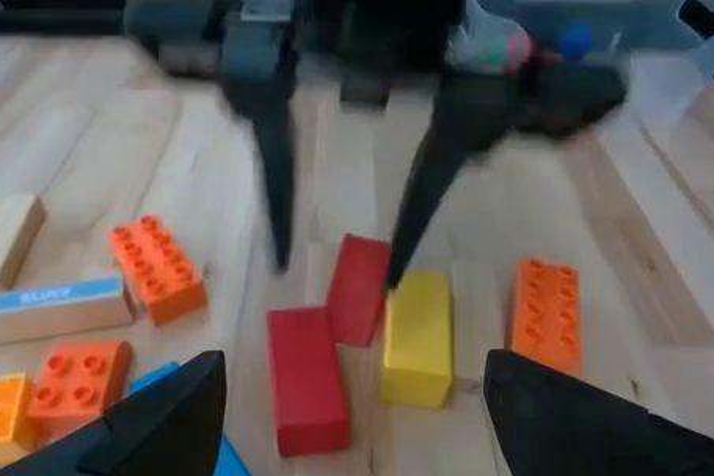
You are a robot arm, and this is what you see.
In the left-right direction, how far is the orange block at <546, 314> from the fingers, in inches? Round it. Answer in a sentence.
Seen from the wrist camera, the orange block at <546, 314> is offset from the fingertips by 4 in to the right.
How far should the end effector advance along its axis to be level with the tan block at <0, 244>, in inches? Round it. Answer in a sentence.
Depth-wise, along the approach, the tan block at <0, 244> lies in front of the fingers by 7 in.
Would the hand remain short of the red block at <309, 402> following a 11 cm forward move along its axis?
no
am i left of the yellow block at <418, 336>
yes
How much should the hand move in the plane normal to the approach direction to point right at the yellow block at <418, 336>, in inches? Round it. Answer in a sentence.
To line the gripper up with the yellow block at <418, 336> in its own frame, it should move 2 in to the right and 2 in down.
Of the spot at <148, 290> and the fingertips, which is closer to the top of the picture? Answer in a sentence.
The spot at <148, 290> is nearer the top of the picture than the fingertips.
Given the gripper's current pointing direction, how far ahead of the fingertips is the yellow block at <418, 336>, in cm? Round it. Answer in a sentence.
The forward offset of the yellow block at <418, 336> from the gripper's fingertips along the approach axis is 11 cm.
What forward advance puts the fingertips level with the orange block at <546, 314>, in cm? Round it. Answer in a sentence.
The fingertips would draw even with the orange block at <546, 314> after a forward move of 13 cm.
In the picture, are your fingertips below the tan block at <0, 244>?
Yes.
